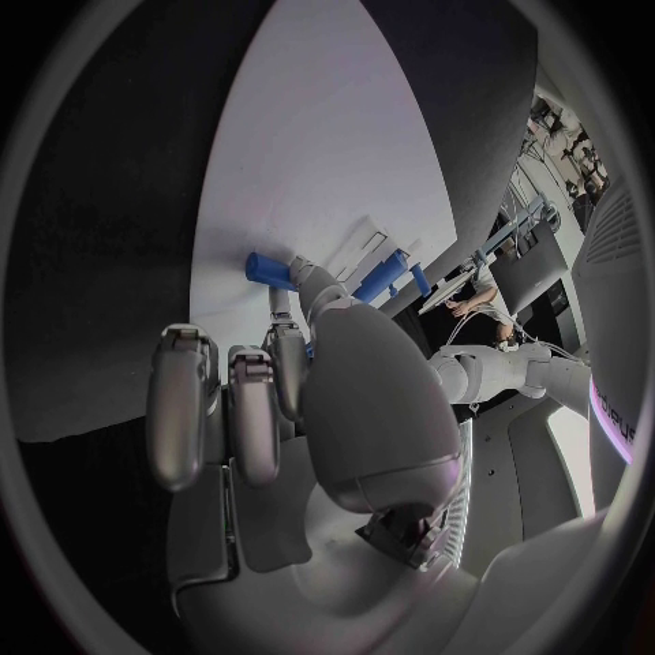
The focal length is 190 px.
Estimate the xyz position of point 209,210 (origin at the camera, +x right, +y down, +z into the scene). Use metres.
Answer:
(-0.052, -0.043, 0.069)

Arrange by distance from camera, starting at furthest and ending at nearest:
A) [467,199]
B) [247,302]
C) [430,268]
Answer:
1. [430,268]
2. [467,199]
3. [247,302]

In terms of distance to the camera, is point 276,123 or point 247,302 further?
point 247,302

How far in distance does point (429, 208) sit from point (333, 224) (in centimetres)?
11.1

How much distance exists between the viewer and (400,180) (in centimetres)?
10.8

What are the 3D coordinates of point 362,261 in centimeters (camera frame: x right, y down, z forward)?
(3.5, -4.6, 15.6)

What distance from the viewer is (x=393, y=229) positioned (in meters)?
0.160

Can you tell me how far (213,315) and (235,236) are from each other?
6.5 cm

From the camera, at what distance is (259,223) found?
90mm

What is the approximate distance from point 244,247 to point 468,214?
33.6 cm

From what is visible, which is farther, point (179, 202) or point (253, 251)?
point (253, 251)

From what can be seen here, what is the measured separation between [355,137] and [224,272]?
97 mm

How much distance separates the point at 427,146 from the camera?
0.289 ft

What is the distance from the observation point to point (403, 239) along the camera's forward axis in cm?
18.2

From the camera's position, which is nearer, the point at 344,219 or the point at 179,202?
the point at 179,202

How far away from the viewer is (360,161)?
0.085 meters

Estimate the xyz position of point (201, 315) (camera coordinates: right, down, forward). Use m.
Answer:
(-0.093, -0.007, 0.123)

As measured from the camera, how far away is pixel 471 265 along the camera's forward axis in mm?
1218

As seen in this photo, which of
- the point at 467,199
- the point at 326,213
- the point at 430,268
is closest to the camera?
the point at 326,213

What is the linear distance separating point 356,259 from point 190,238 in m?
0.124

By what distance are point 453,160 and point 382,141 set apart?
95 mm

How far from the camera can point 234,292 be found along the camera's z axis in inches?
4.85

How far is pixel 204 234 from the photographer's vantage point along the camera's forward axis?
0.077 m
